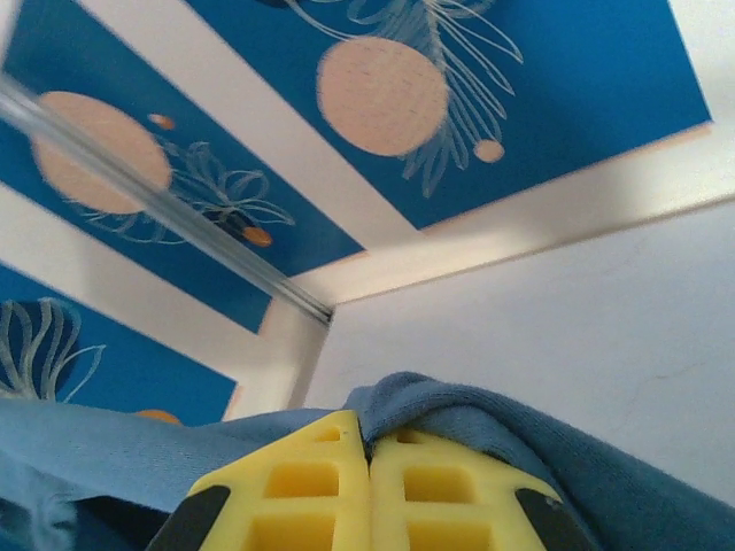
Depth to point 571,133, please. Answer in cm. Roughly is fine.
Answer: 55
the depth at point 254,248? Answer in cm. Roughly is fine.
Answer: 95
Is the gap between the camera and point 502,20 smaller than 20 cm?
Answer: Nope
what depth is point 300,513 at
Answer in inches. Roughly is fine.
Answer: 2
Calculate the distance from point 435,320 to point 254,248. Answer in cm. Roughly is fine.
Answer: 41
